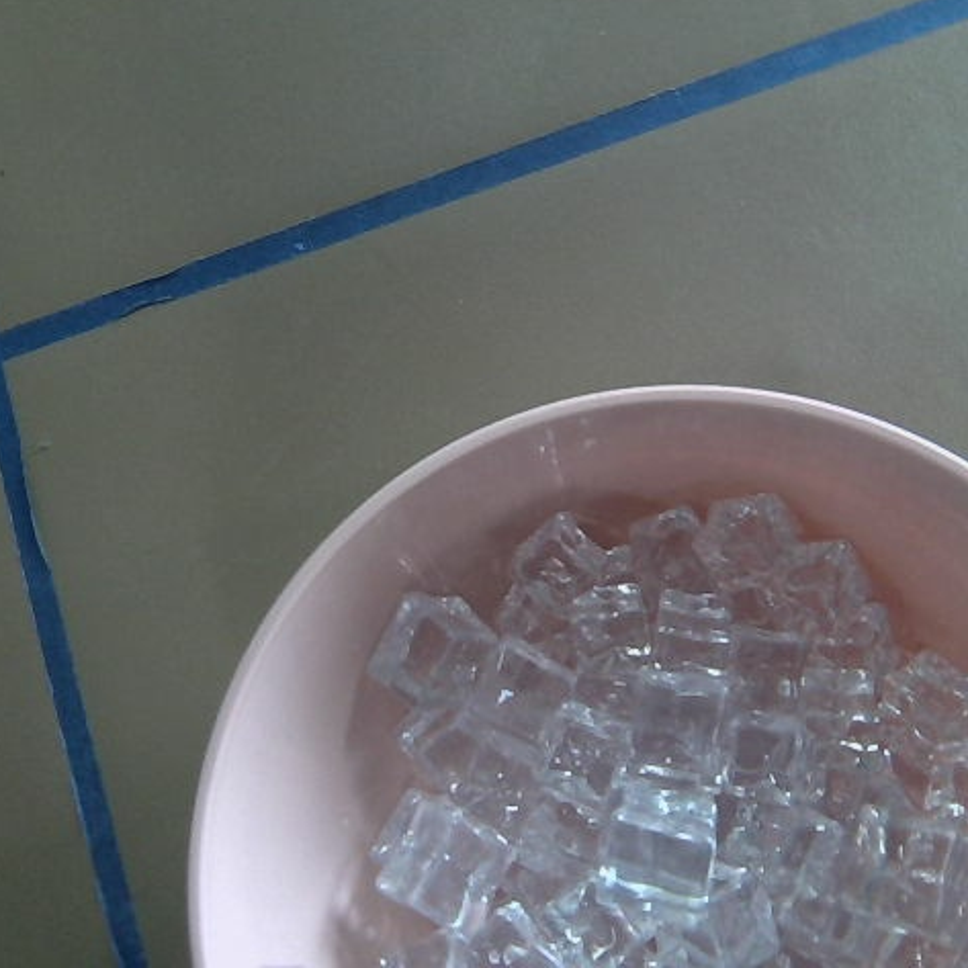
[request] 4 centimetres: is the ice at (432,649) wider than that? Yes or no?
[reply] No.
